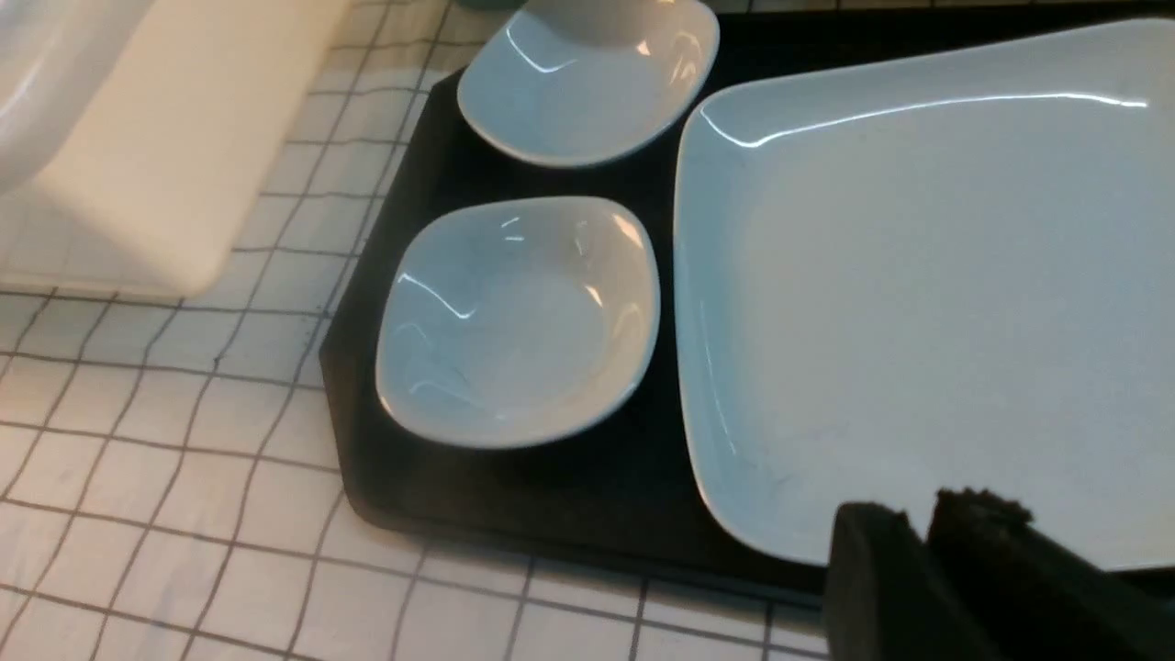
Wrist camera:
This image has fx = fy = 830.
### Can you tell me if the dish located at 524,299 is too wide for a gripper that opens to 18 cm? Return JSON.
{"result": false}

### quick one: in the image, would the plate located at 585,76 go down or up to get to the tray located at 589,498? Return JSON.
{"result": "down"}

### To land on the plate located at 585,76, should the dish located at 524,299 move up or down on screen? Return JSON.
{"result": "up"}

